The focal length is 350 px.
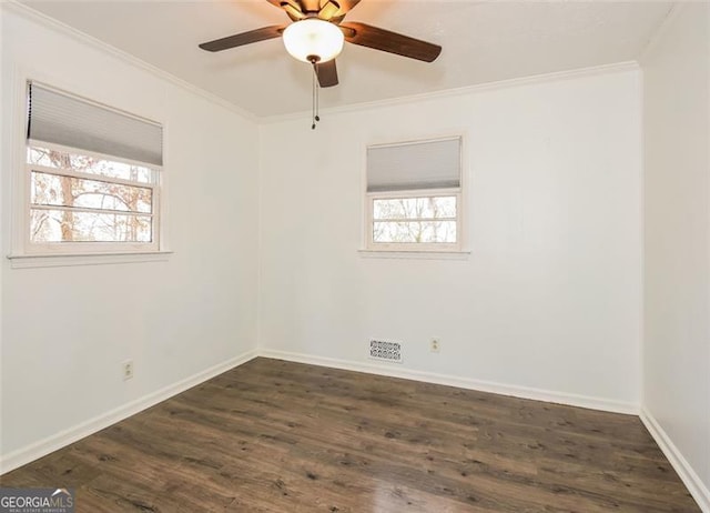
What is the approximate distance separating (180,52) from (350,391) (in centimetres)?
295

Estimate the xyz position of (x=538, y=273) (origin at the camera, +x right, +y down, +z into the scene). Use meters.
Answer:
(1.51, 0.14, 2.87)

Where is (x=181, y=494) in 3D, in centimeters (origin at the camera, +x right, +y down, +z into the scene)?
(-89, 122, 179)

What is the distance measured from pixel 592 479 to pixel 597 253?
1.59 metres

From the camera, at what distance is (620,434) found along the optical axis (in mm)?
2361

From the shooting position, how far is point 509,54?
250 cm

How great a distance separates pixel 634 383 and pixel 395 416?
1.84 meters

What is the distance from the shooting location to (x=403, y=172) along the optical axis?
10.8 ft

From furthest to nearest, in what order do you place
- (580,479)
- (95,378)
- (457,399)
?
1. (457,399)
2. (95,378)
3. (580,479)

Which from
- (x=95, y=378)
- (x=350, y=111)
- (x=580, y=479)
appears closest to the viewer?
(x=580, y=479)

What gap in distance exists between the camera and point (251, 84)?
9.90 ft

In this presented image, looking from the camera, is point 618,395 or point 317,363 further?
point 317,363

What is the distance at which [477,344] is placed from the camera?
3068 millimetres

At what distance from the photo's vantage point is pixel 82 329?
231 cm

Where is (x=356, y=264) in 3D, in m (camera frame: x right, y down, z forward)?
(0.02, 0.08, 3.51)

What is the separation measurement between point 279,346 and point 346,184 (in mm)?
1915

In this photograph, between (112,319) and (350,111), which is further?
(350,111)

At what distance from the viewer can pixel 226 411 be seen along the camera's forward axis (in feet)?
8.75

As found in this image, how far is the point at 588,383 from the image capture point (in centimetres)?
276

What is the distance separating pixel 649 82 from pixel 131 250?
3.96m

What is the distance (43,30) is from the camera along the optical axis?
2088 mm

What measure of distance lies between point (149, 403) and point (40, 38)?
8.36 ft
